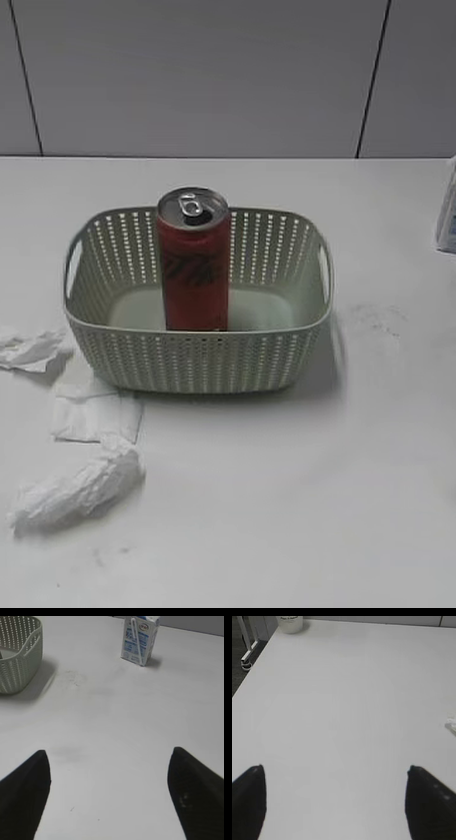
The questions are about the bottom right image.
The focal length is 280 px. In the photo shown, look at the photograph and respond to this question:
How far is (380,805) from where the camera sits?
1.230 feet

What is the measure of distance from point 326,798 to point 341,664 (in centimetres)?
29.9

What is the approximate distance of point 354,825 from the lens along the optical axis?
1.172 feet

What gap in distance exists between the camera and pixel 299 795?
1.248 feet

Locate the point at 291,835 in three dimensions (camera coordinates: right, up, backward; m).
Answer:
(-0.064, -0.130, -0.348)

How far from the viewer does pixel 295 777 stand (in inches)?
15.65

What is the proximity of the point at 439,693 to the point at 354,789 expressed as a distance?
25.3cm

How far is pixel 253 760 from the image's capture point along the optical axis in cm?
41.6

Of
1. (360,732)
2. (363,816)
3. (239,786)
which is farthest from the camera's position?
(360,732)

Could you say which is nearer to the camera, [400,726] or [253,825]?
[253,825]

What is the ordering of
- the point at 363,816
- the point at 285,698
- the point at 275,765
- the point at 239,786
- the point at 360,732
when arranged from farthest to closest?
the point at 285,698 > the point at 360,732 > the point at 275,765 > the point at 363,816 > the point at 239,786

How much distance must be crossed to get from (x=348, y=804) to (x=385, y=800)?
50 mm

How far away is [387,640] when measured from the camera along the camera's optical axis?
630 millimetres

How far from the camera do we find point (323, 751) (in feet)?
1.405

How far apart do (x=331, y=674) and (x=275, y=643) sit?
17.1cm

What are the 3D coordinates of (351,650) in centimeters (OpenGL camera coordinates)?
(1.6, 16.8, -60.3)

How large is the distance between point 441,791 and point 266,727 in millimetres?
395

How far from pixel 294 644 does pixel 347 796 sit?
38.4 cm

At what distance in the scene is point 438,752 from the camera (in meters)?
0.430

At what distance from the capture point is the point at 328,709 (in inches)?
19.16

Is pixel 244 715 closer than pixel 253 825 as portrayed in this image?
No

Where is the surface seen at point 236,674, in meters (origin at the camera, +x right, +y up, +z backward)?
(-0.641, 0.321, -1.631)

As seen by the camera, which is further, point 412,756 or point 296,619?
point 296,619
